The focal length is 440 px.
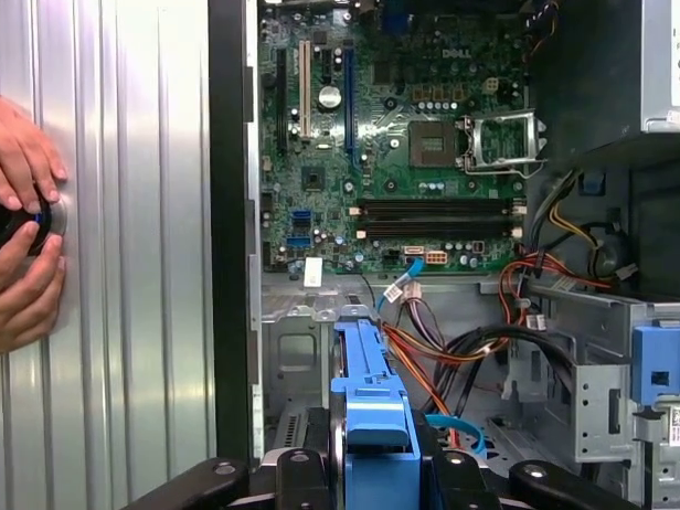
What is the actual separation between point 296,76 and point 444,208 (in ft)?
0.59

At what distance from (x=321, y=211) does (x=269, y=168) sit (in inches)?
2.43

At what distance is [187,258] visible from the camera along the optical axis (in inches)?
16.49

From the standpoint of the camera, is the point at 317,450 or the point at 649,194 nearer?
the point at 317,450

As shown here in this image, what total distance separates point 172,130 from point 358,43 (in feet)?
0.63

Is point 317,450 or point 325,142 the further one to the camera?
point 325,142

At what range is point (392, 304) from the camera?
1.372ft

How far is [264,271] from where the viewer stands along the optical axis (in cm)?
40.4

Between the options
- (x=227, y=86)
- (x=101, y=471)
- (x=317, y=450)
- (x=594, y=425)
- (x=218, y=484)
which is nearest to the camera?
(x=218, y=484)

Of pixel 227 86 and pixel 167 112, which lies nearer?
pixel 227 86

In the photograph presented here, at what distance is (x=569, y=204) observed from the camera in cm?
42.1

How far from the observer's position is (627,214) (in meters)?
0.42

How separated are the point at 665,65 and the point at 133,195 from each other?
1.402 feet

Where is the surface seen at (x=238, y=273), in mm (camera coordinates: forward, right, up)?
(249, -58, -10)

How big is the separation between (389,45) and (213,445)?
16.41 inches

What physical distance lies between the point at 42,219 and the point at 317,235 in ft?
0.82

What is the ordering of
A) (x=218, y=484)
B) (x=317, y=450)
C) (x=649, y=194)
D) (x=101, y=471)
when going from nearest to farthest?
(x=218, y=484) → (x=317, y=450) → (x=649, y=194) → (x=101, y=471)

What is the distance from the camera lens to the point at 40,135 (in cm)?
39.6

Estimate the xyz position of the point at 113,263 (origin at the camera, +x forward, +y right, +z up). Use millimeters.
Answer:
(417, -219, -8)

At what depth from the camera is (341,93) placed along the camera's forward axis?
0.40m

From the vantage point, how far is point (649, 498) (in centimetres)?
27.4

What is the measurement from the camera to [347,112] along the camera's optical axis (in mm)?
403

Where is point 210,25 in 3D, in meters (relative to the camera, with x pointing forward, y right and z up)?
(0.243, -0.073, 0.128)
